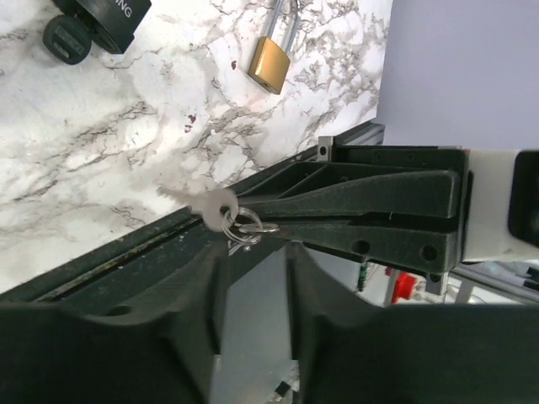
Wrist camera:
To put the small silver key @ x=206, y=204 where the black padlock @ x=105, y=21 is, should it go right or left in the photo? -> left
To drag the black padlock across to the small silver key, does it go up or down in the image? -> down
